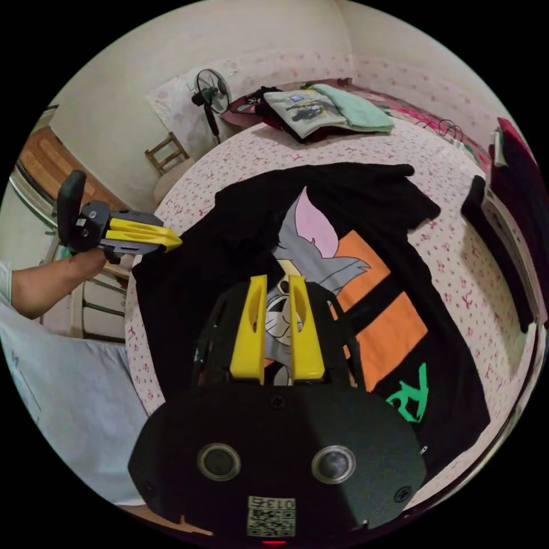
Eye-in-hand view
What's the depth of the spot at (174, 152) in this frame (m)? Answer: It's roughly 1.057 metres from the lens.
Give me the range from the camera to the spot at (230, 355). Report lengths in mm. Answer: About 65 millimetres.
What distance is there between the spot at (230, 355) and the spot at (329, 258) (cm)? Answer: It's about 16.9 centimetres.
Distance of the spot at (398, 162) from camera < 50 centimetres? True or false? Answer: True
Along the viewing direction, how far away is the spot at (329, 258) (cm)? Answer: Estimated at 19.6 centimetres.
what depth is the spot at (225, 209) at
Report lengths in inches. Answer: Depth: 10.3 inches.
